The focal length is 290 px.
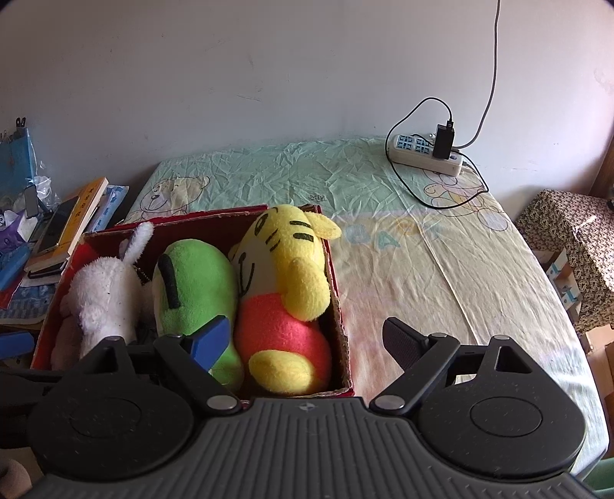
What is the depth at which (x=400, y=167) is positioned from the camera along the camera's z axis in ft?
1.89

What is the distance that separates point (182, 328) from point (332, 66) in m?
0.60

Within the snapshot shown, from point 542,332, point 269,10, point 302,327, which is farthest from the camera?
point 269,10

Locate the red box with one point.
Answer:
(340,307)

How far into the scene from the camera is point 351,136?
669 mm

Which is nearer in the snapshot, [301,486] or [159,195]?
[301,486]

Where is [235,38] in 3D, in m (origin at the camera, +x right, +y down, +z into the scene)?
(-0.155, -0.445, 0.469)

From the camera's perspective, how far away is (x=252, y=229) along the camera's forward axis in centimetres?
24.4

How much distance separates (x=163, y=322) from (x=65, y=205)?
575mm

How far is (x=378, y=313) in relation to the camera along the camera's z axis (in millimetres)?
342

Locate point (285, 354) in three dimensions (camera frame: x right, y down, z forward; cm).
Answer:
(-1.5, 6.5, 17.0)

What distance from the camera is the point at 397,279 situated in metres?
0.38

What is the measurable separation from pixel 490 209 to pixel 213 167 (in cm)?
59.5

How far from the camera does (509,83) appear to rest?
544 mm

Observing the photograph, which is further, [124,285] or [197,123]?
[197,123]

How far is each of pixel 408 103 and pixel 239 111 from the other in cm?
40.6

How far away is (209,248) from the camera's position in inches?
8.76

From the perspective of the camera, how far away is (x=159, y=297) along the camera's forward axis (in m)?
0.19
